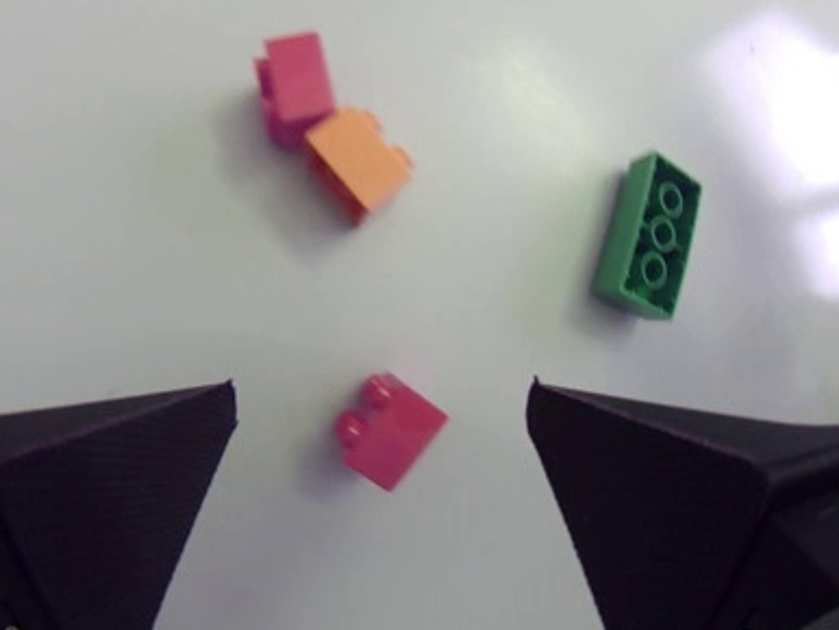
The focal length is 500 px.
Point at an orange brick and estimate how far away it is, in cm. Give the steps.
Location: (355, 159)
Edges: (326, 118), (390, 198)
Size in pixels = sqrt((390 - 326)^2 + (198 - 118)^2) = 102 px
Physical size ≈ 3.3 cm
Depth = focal length * physical size / size in pixels = 500 * 3.3 / 102 = 16.2 cm
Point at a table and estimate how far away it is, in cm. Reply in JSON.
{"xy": [31, 172], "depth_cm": 16.6}
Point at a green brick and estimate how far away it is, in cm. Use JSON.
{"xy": [648, 233], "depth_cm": 17.8}
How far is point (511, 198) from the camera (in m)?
0.191
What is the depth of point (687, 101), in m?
0.210
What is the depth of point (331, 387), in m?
0.177
